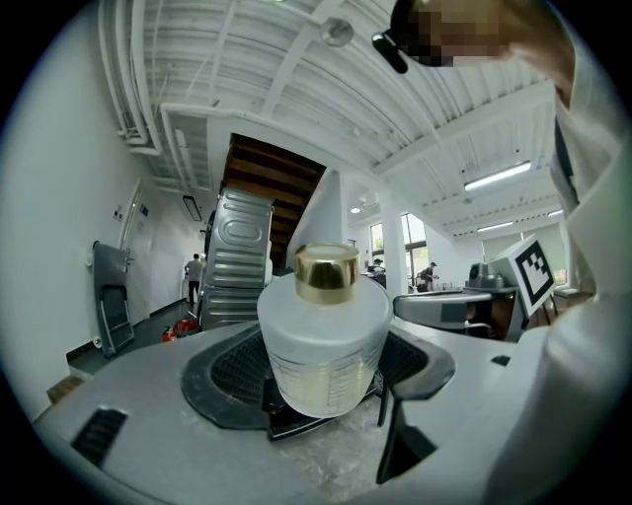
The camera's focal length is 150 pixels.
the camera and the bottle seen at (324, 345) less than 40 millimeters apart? no
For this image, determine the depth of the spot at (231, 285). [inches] approximately 40.9 inches
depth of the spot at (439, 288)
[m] approximately 4.884 meters
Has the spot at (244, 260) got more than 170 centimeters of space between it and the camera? no
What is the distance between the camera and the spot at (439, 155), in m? approximately 1.543 meters
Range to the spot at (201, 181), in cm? approximately 219.5 centimeters
